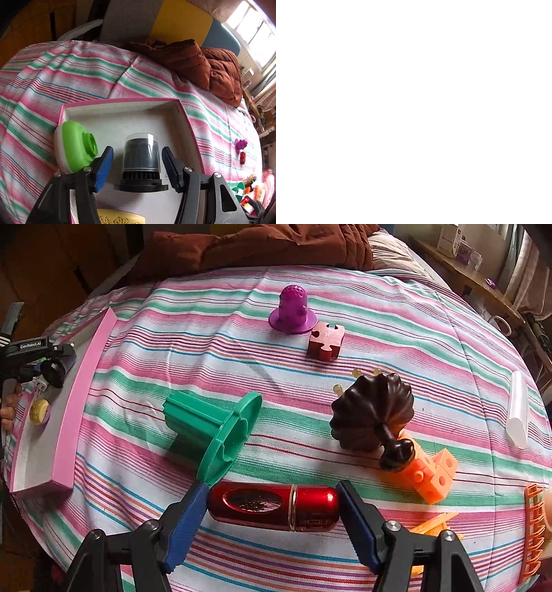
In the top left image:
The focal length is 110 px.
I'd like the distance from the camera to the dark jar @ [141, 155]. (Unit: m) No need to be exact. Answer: 0.10 meters
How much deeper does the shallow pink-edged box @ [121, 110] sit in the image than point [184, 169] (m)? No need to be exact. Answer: 0.09 meters
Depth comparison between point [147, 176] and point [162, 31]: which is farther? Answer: point [162, 31]
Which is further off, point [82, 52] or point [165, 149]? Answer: point [82, 52]
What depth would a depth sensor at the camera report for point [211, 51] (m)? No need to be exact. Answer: 0.36 meters
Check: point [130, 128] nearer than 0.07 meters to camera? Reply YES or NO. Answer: NO
